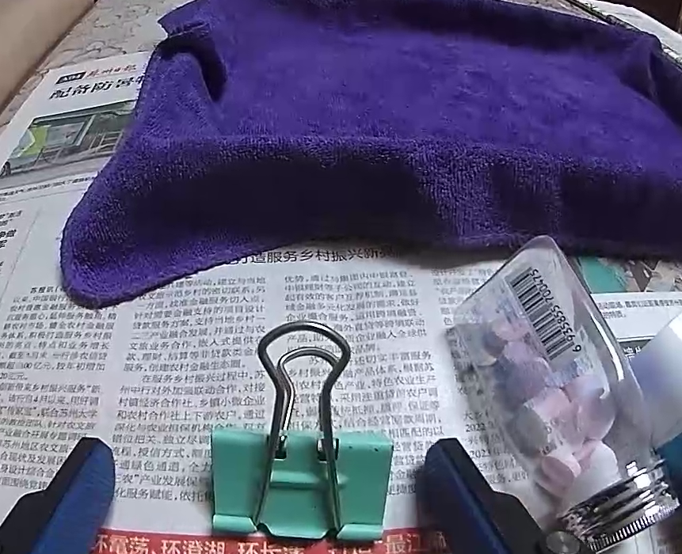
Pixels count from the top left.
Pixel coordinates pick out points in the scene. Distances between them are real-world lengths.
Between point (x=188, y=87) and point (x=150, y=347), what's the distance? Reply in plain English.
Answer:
Somewhere around 11 centimetres.
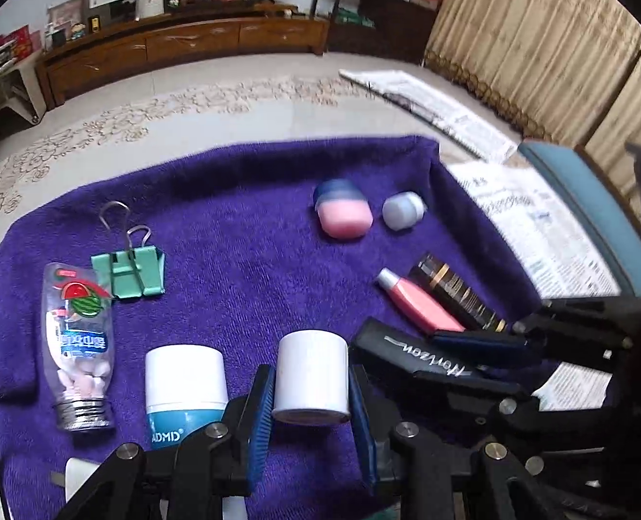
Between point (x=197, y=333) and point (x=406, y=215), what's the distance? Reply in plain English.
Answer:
Somewhere around 15 centimetres.
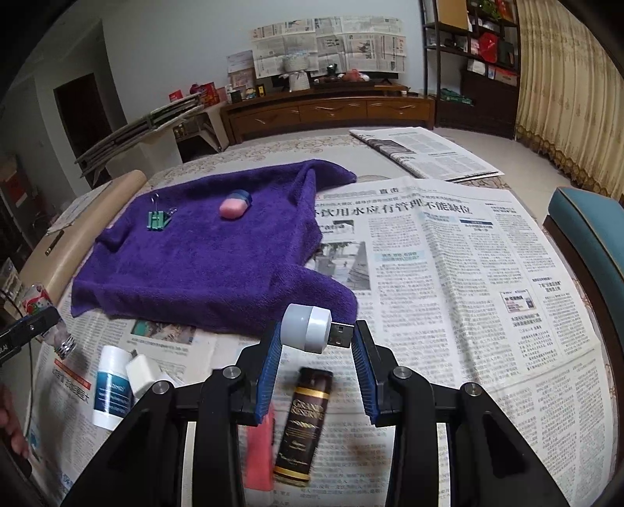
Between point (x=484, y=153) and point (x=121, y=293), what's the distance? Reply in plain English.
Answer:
Somewhere around 211 centimetres.
